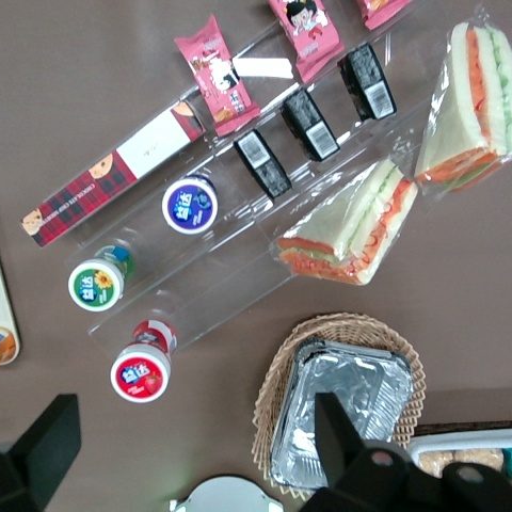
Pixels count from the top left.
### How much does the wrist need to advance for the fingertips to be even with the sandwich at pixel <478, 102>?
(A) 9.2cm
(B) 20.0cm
B

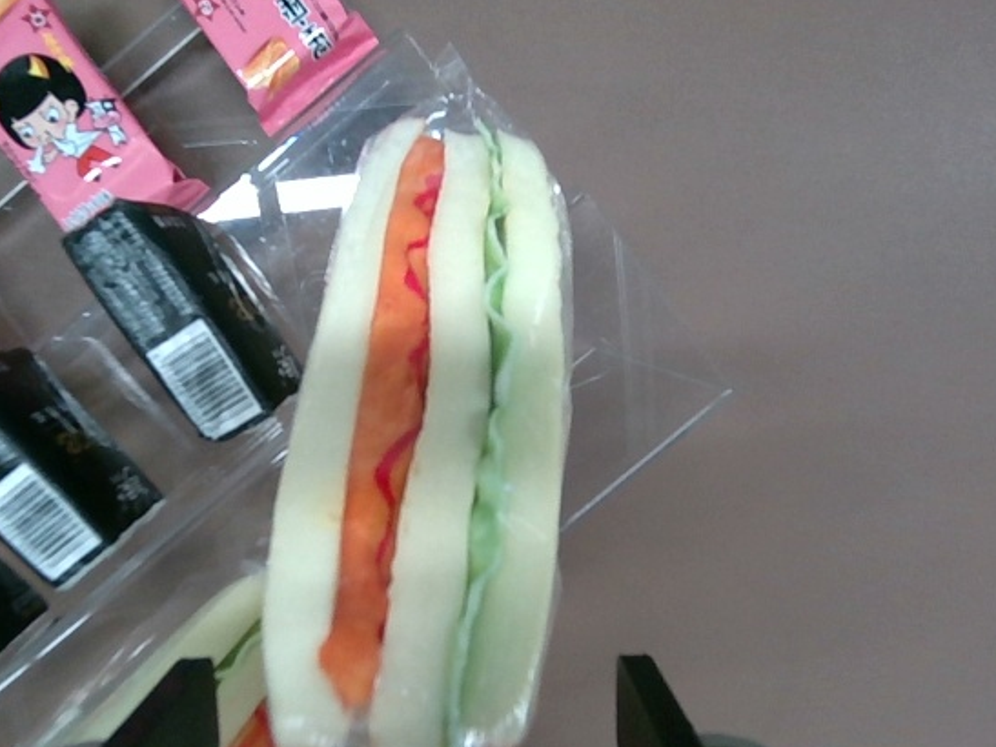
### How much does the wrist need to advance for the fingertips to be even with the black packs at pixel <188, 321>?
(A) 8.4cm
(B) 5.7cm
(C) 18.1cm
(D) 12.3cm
B

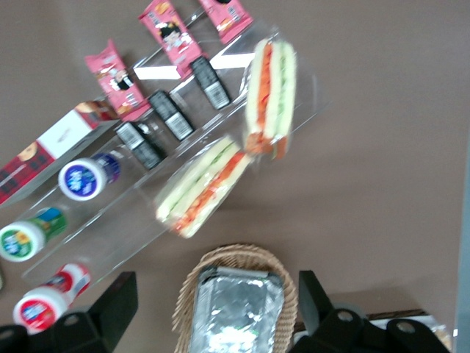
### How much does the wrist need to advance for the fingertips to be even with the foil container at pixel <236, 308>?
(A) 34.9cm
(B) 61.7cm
A

